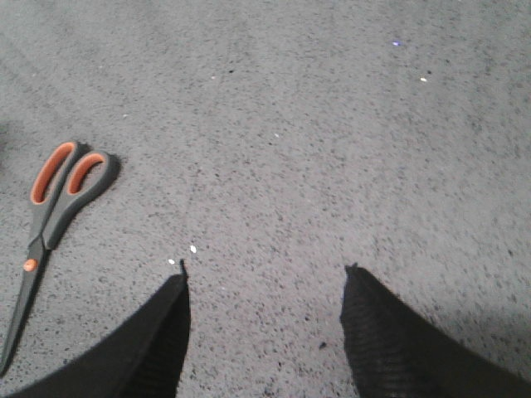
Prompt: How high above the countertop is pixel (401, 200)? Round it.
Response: 0 centimetres

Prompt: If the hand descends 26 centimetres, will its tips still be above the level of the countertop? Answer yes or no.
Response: no

